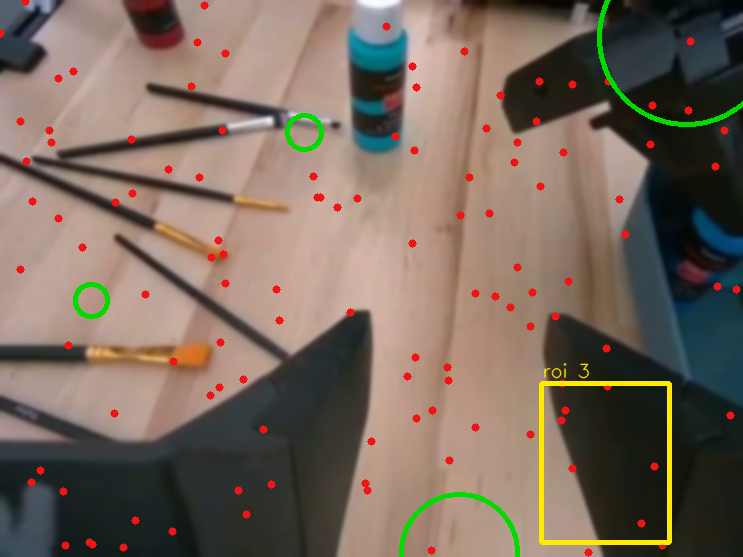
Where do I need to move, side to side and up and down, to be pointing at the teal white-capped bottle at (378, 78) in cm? left: 3.5 cm, up: 6.4 cm
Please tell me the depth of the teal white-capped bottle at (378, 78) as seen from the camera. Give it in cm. 28.5 cm
